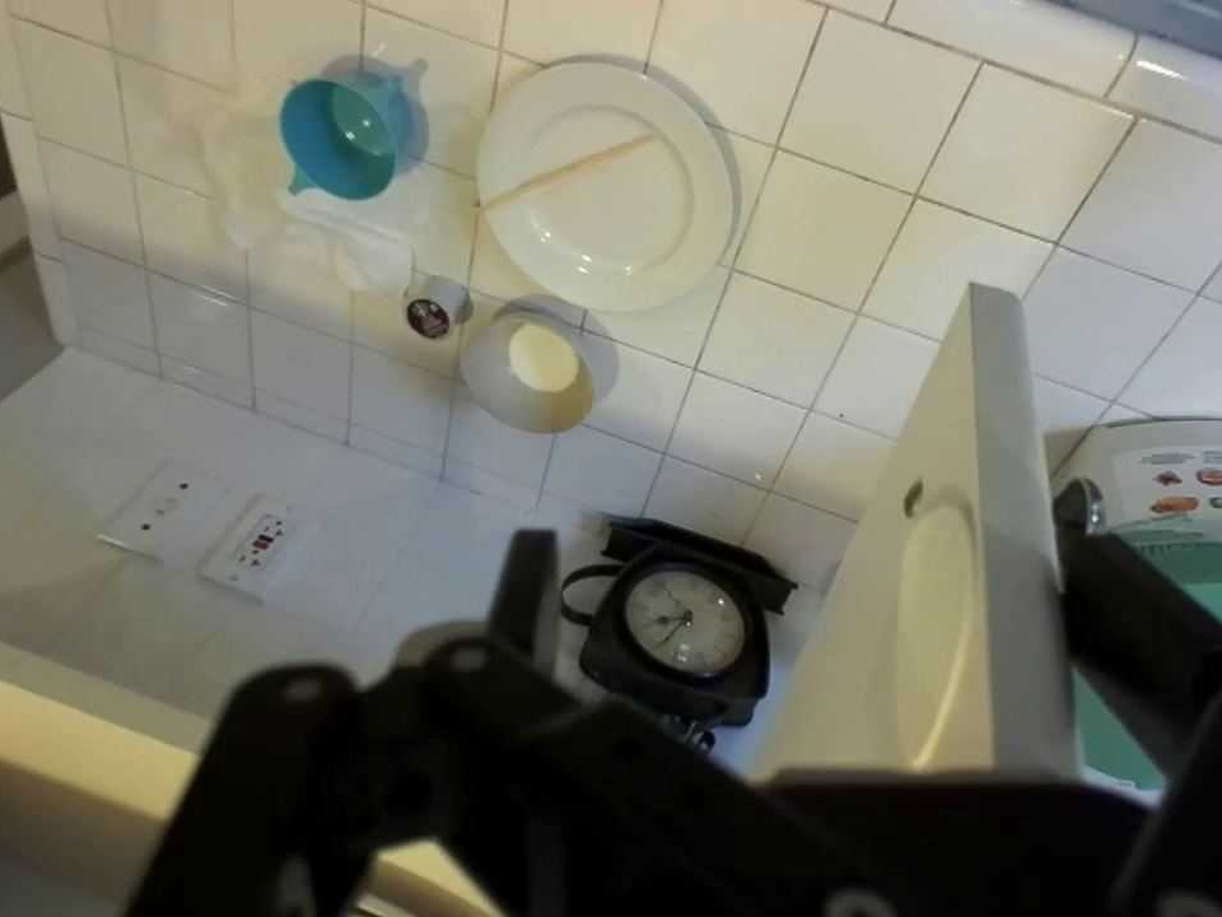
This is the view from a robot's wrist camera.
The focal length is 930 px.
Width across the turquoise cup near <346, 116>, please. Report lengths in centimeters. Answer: 10.1
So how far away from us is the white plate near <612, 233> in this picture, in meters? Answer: 0.775
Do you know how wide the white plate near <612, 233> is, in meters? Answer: 0.211
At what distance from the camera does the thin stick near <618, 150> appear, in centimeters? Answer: 72.9
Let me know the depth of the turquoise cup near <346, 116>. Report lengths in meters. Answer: 0.768
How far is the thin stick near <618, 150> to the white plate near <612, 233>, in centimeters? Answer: 7.1
